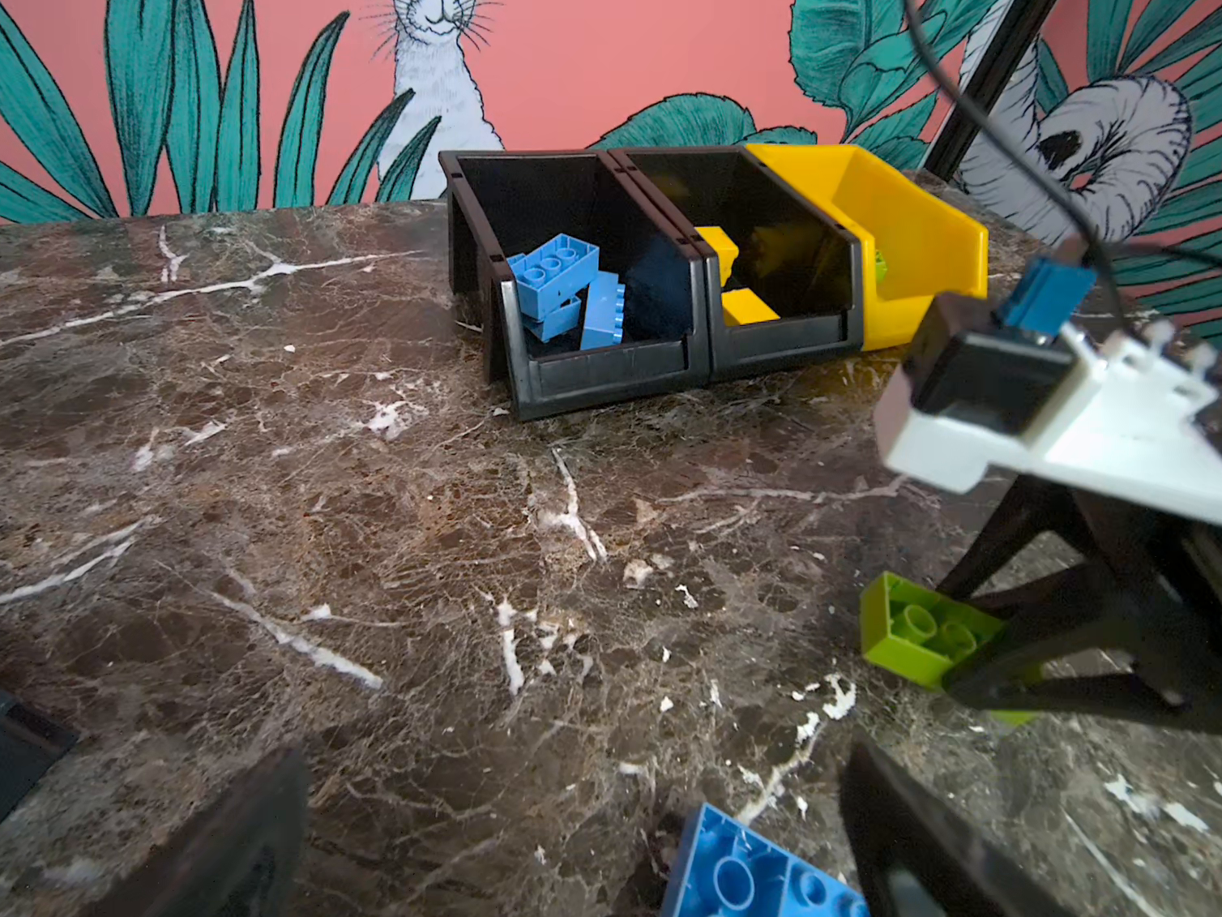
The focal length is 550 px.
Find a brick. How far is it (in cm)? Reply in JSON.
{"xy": [917, 638], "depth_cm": 22.1}
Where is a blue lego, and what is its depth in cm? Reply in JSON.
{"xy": [757, 903], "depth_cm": 17.4}
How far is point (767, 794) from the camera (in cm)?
21.2
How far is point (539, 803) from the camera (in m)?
0.200
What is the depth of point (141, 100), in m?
0.389
